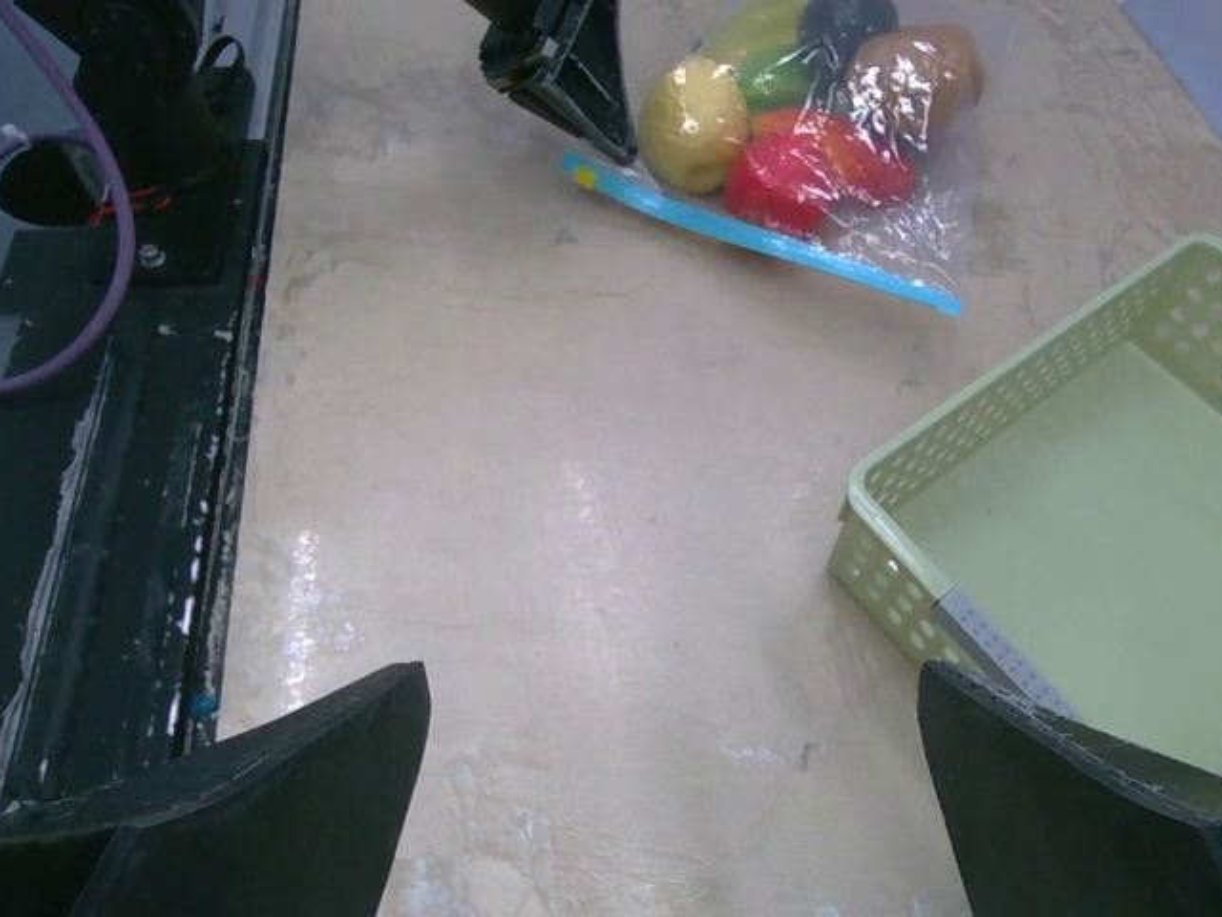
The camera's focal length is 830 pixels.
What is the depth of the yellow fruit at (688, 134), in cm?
49.8
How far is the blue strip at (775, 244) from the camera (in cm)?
51.9
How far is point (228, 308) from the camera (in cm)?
47.4
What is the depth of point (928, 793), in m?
0.368
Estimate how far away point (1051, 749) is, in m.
0.096
